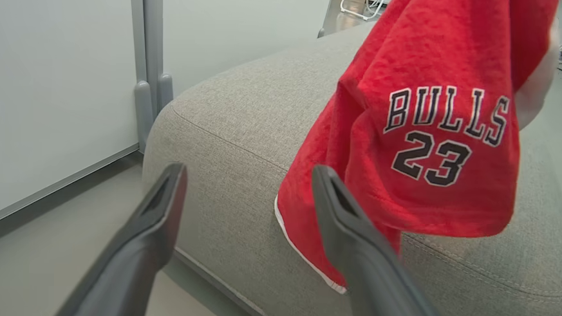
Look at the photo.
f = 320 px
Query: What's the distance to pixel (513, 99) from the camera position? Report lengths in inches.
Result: 6.6 inches from the camera.
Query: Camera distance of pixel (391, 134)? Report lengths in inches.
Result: Depth: 7.2 inches.
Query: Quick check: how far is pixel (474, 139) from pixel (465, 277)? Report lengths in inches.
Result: Roughly 7.4 inches.
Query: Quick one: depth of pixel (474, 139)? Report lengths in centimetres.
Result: It's 17.5 centimetres away.
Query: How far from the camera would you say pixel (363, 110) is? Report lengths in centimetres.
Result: It's about 18.9 centimetres away.
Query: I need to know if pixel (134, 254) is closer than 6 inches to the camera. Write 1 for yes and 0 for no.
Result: 1
